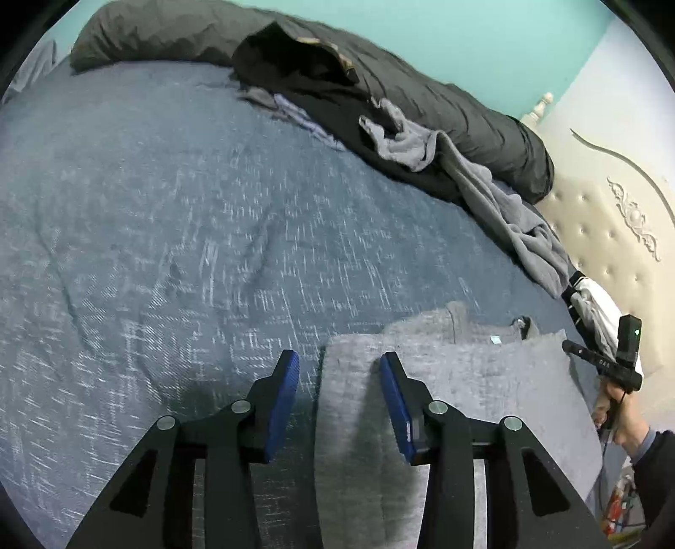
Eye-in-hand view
* **pixel (316,481) depth estimate (cm):** 10.9
* **3D distance between pixel (548,268) and pixel (198,296) (cm):** 63.9
* **camera range to pixel (548,268) (cm):** 44.6
* **more distant: pixel (198,296) or pixel (321,482):** pixel (198,296)
* **pixel (253,180) distance from lens (cm):** 22.2
